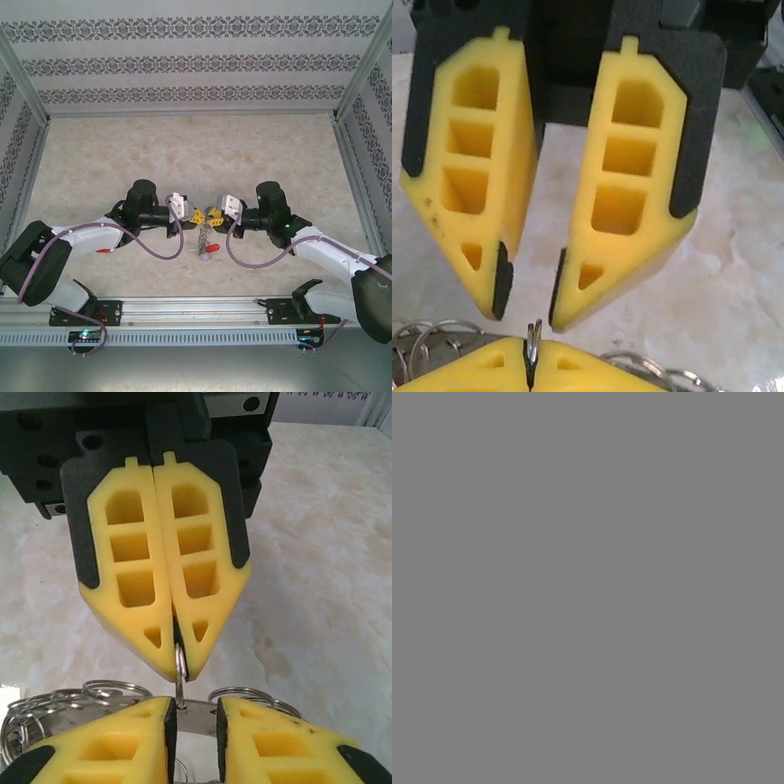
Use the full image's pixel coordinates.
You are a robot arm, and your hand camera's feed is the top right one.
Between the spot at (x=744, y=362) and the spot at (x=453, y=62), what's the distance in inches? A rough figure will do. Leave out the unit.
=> 9
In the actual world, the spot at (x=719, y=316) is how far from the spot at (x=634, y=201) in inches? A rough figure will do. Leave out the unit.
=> 7
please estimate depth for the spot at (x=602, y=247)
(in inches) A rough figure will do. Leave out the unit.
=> 4
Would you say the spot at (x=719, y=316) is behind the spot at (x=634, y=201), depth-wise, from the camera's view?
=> yes
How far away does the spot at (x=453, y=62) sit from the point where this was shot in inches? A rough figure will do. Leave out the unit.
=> 4
